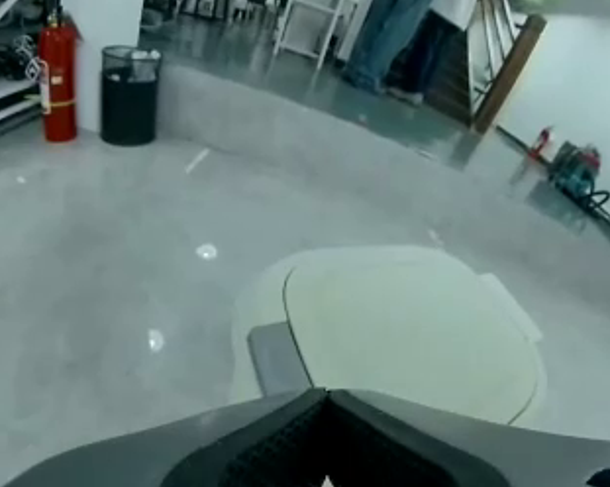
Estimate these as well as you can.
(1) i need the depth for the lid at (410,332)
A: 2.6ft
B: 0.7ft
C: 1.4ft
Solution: B
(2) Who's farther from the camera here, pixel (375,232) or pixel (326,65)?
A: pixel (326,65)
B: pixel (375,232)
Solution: A
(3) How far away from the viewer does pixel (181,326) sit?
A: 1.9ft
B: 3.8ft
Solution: A
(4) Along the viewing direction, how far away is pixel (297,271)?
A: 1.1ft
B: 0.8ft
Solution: B
